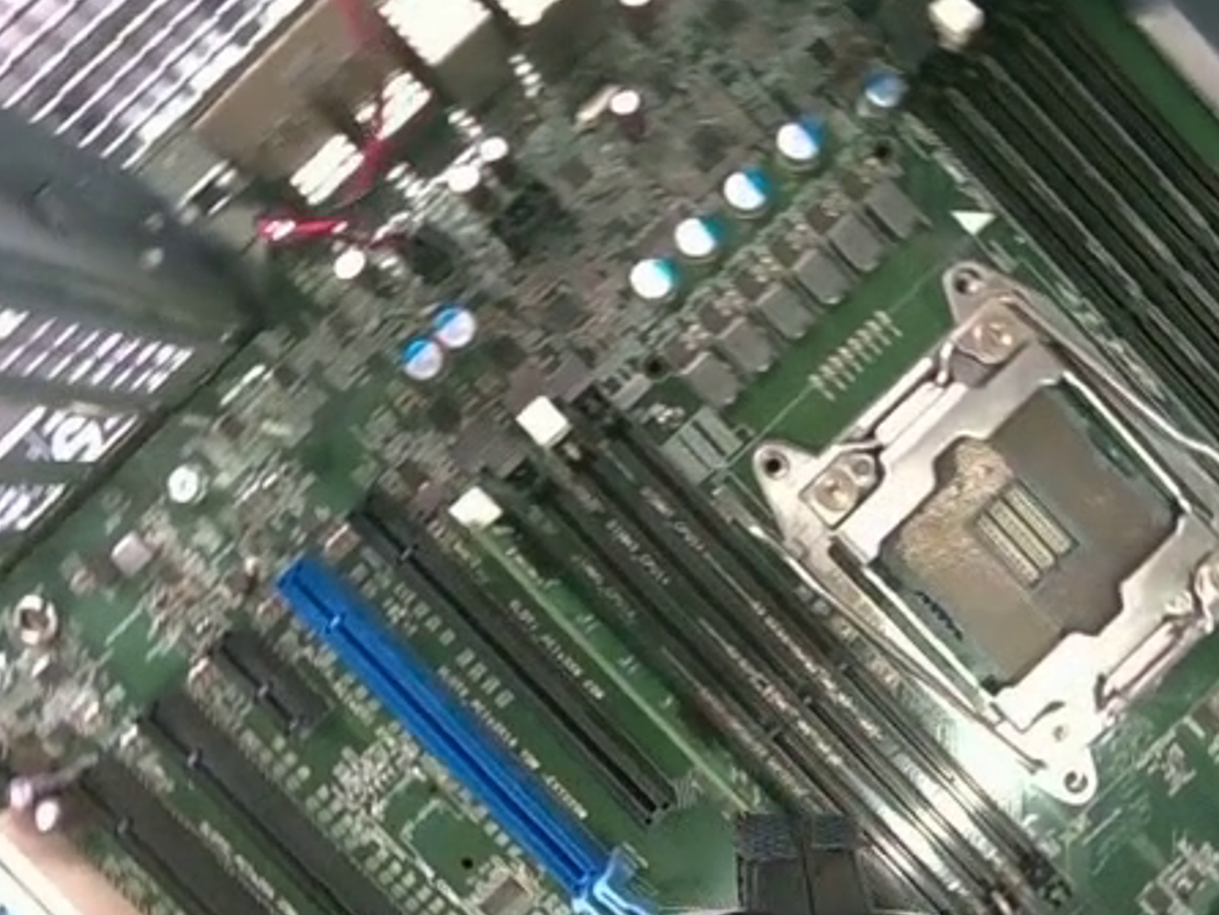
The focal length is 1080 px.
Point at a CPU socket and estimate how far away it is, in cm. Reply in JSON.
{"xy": [1012, 520], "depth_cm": 22.6}
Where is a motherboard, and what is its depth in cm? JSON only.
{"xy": [829, 402], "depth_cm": 22.7}
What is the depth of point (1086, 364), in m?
0.22
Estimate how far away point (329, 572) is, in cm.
22.4
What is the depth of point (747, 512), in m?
0.23
